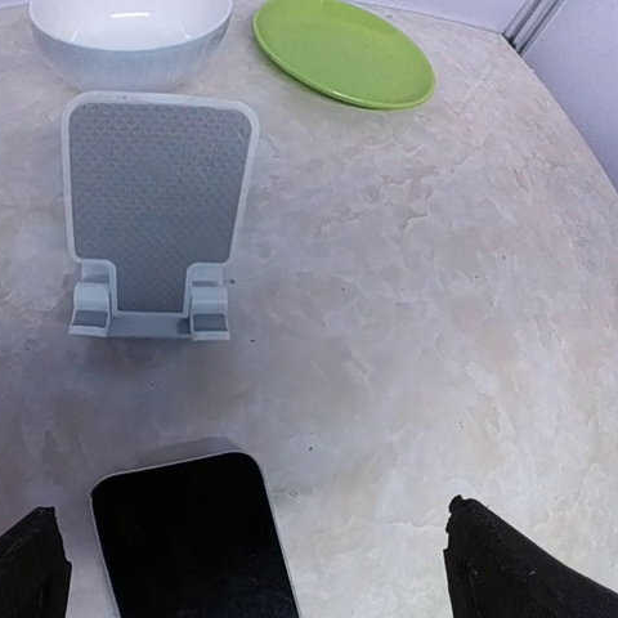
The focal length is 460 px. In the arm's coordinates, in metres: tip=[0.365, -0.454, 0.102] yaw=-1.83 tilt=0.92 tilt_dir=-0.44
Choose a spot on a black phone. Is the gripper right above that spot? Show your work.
Black phone: pixel (191, 533)
Going straight down, the gripper lands at: (208, 525)
Error right in the image ~ -0.006 m
Error up in the image ~ -0.004 m
Image right, in the arm's axes = (cos(yaw), sin(yaw)) = (cos(-1.83), sin(-1.83)) = (-0.256, -0.967)
Image up, in the arm's axes = (-sin(yaw), cos(yaw)) = (0.967, -0.256)
Move = error right * image right + error up * image up = -0.006 * (-0.256, -0.967) + (-0.004) * (0.967, -0.256) = (-0.002, 0.007) m
Goal = tip + move = (0.365, -0.454) + (-0.002, 0.007) = (0.363, -0.447) m
Distance to move = sqrt((-0.002)**2 + 0.007**2) = 0.007 m
Lined up (within 0.02 m)? 0.007 < 0.02, so yes
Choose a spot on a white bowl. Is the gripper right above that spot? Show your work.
White bowl: pixel (130, 31)
Going straight down, the gripper lands at: (208, 525)
Error right in the image ~ -0.061 m
Error up in the image ~ 0.278 m
Image right, in the arm's axes = (cos(yaw), sin(yaw)) = (cos(-1.83), sin(-1.83)) = (-0.256, -0.967)
Image up, in the arm's axes = (-sin(yaw), cos(yaw)) = (0.967, -0.256)
Move = error right * image right + error up * image up = -0.061 * (-0.256, -0.967) + 0.278 * (0.967, -0.256) = (0.284, -0.012) m
Goal = tip + move = (0.365, -0.454) + (0.284, -0.012) = (0.649, -0.466) m
Distance to move = sqrt(0.284**2 + (-0.012)**2) = 0.284 m
Lined up (within 0.02 m)? 0.284 >= 0.02, so no
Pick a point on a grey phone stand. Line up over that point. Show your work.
Grey phone stand: pixel (160, 213)
Going straight down, the gripper lands at: (208, 525)
Error right in the image ~ -0.025 m
Error up in the image ~ 0.105 m
Image right, in the arm's axes = (cos(yaw), sin(yaw)) = (cos(-1.83), sin(-1.83)) = (-0.256, -0.967)
Image up, in the arm's axes = (-sin(yaw), cos(yaw)) = (0.967, -0.256)
Move = error right * image right + error up * image up = -0.025 * (-0.256, -0.967) + 0.105 * (0.967, -0.256) = (0.108, -0.003) m
Goal = tip + move = (0.365, -0.454) + (0.108, -0.003) = (0.473, -0.457) m
Distance to move = sqrt(0.108**2 + (-0.003)**2) = 0.108 m
Lined up before the move (within 0.02 m)? 0.108 >= 0.02, so no
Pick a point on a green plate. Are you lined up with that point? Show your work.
Green plate: pixel (345, 53)
Going straight down, the gripper lands at: (208, 525)
Error right in the image ~ 0.100 m
Error up in the image ~ 0.322 m
Image right, in the arm's axes = (cos(yaw), sin(yaw)) = (cos(-1.83), sin(-1.83)) = (-0.256, -0.967)
Image up, in the arm's axes = (-sin(yaw), cos(yaw)) = (0.967, -0.256)
Move = error right * image right + error up * image up = 0.100 * (-0.256, -0.967) + 0.322 * (0.967, -0.256) = (0.286, -0.179) m
Goal = tip + move = (0.365, -0.454) + (0.286, -0.179) = (0.651, -0.633) m
Distance to move = sqrt(0.286**2 + (-0.179)**2) = 0.337 m
Lined up (within 0.02 m)? 0.337 >= 0.02, so no
